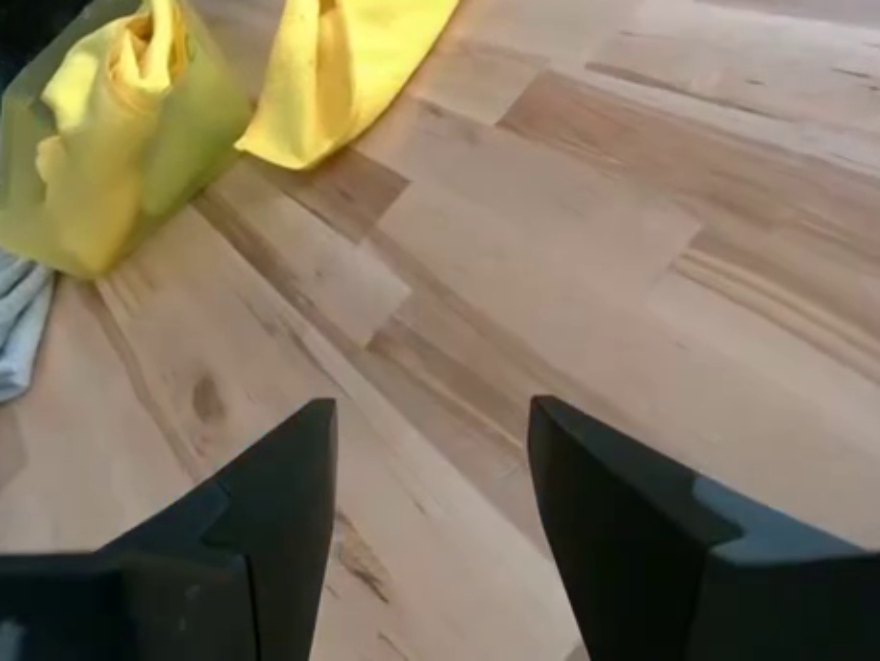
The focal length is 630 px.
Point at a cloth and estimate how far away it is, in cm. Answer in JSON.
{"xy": [366, 16], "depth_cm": 36.4}
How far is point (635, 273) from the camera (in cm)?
23.2
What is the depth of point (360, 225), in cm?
32.6
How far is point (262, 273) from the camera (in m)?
0.35
